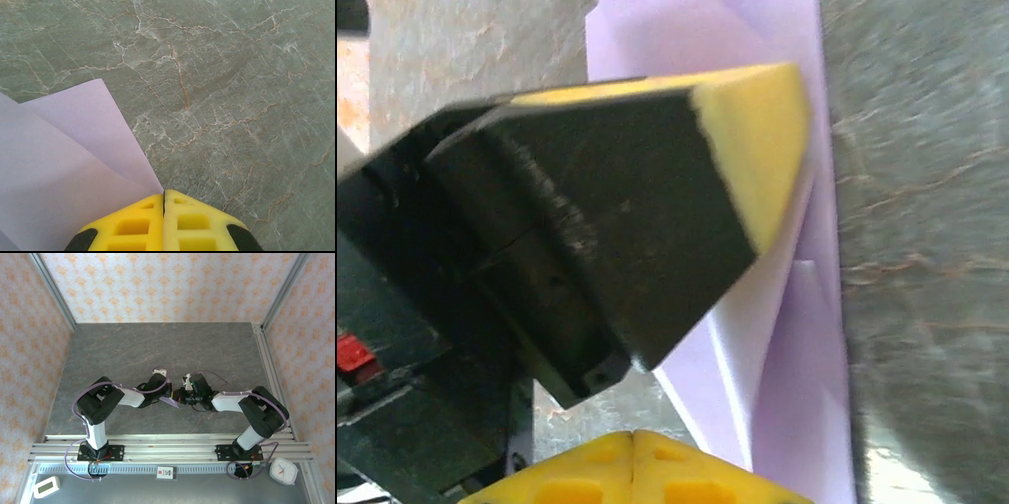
- What is the separation between the fingertips and the creased paper at (798, 318) (cm)?
- That's about 5.1 centimeters.
